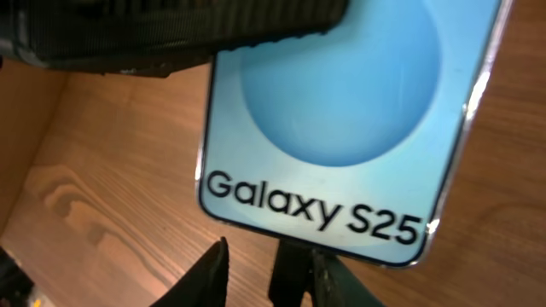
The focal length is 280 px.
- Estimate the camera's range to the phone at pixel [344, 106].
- roughly 3.0 inches
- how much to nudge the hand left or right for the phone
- right: 0.8 inches
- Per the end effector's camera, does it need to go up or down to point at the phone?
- up
